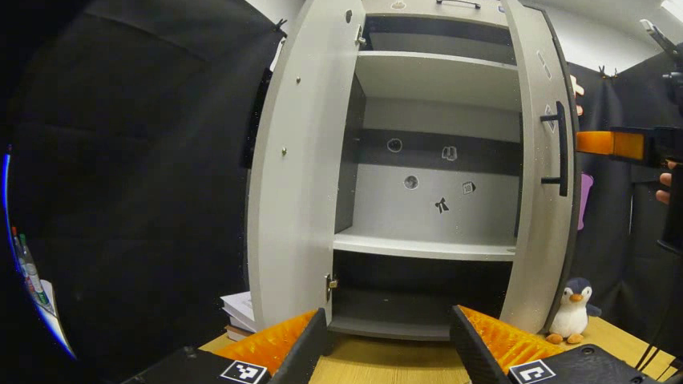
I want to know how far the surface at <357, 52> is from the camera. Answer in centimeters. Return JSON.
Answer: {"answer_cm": 47.4}
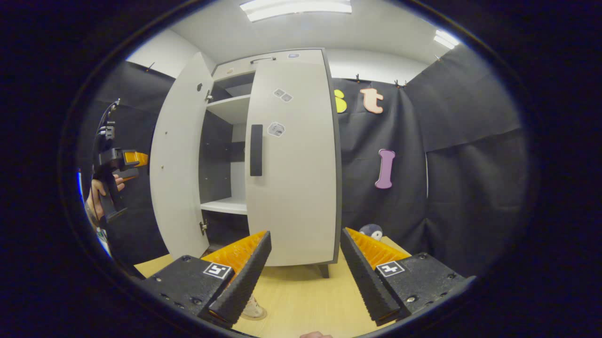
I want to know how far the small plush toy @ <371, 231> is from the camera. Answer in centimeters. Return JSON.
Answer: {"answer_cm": 53.9}
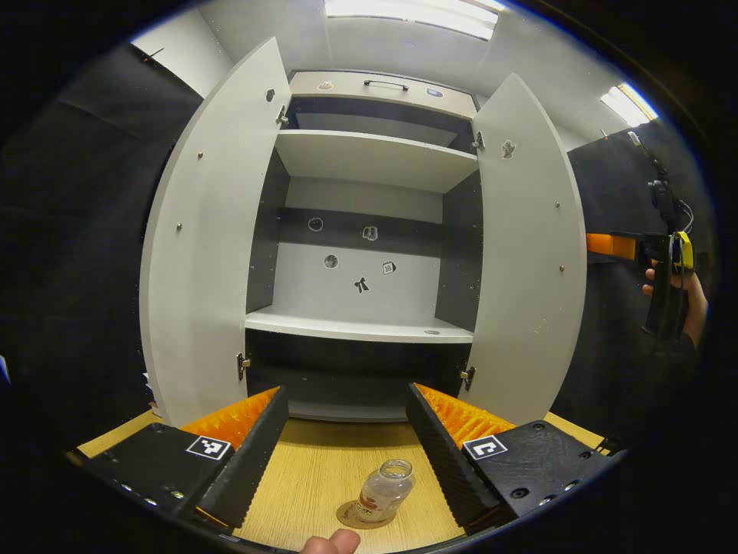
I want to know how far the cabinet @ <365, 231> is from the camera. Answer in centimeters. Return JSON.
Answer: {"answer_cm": 67.9}
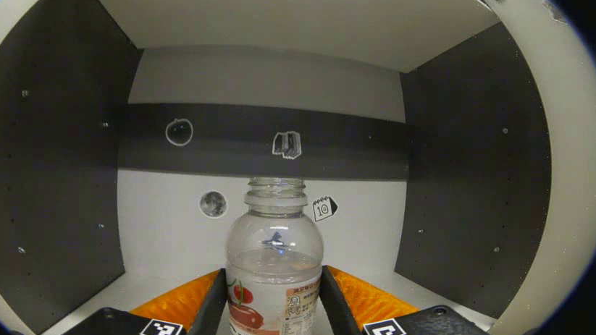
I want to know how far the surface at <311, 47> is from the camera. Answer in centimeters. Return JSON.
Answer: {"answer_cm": 31.3}
